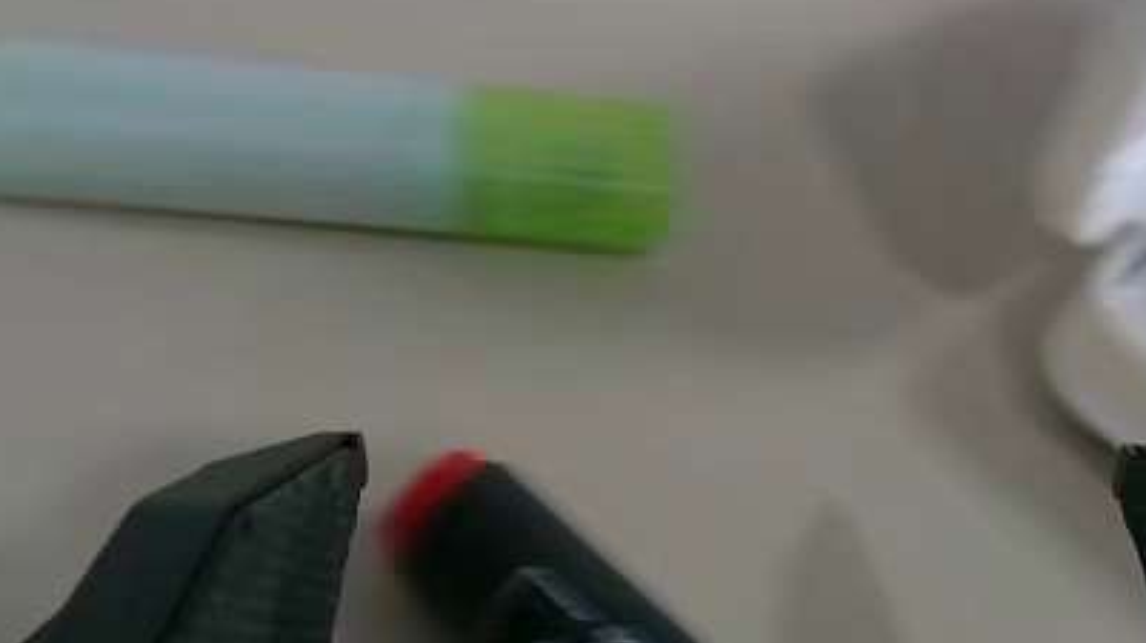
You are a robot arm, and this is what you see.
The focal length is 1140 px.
### What's the minimum gripper opening that fits around the lime-green cap located at [564, 170]? A rough figure will do. Tell me briefly.
Width-wise, the lime-green cap located at [564, 170] comes in at 23 millimeters.

### How long is the lime-green cap located at [564, 170]? A rough figure will do. Tell me briefly.
The span of the lime-green cap located at [564, 170] along its longest direction is 33 millimeters.

